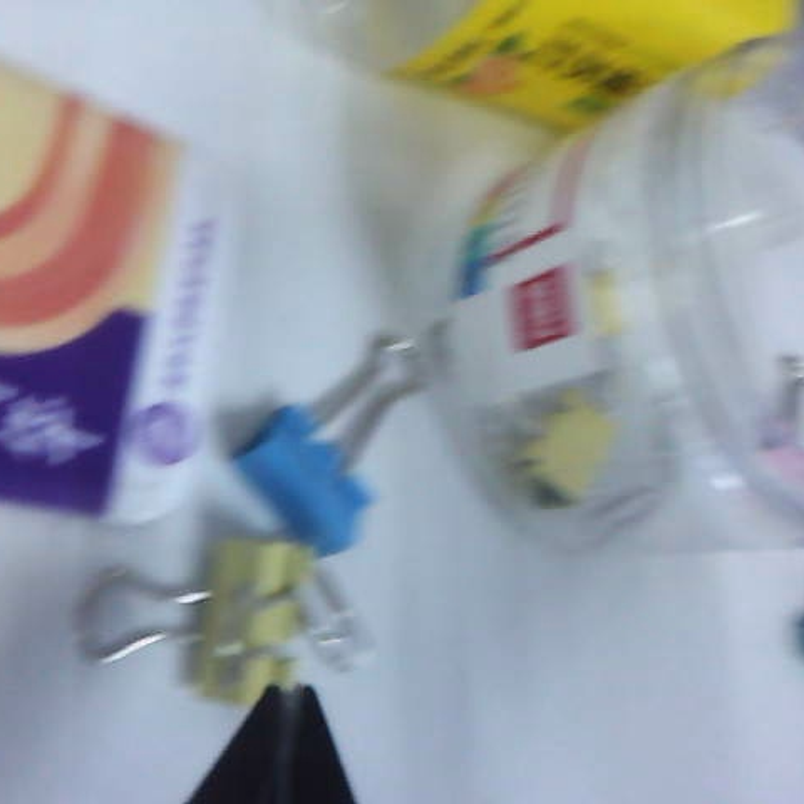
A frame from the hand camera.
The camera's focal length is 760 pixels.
how far to the blue clip from the fingertips
Measure in centimeters.
4.8 centimeters
